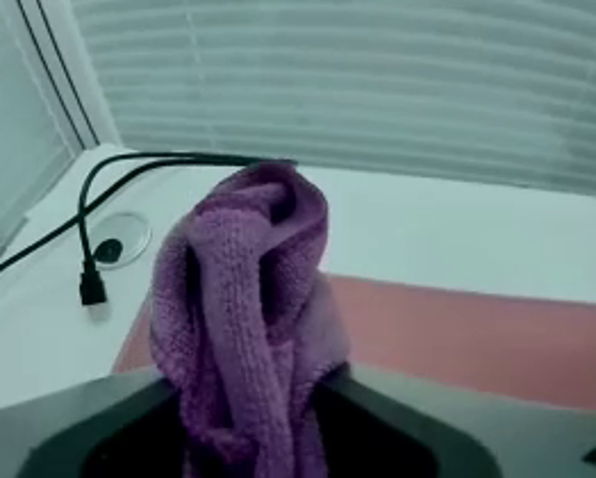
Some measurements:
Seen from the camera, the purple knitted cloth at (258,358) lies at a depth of 8.2 cm.
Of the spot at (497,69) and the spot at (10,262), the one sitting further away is the spot at (497,69).
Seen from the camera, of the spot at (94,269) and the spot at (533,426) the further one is the spot at (94,269).
